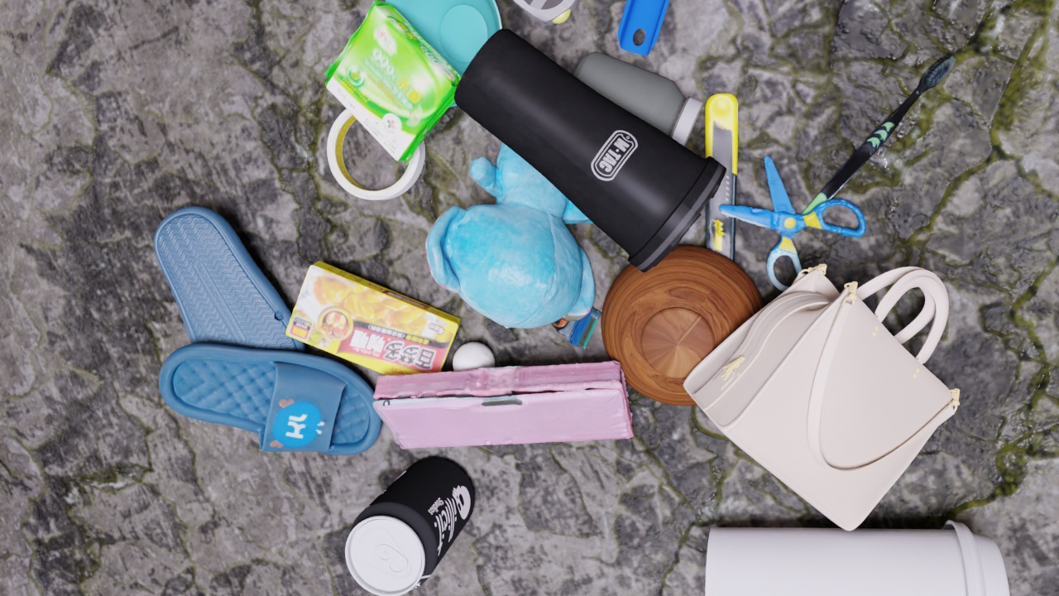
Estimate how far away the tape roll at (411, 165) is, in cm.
72.9
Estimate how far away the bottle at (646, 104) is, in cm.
65.5
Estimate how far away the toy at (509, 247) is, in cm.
66.8
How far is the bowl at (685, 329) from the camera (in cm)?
65.9
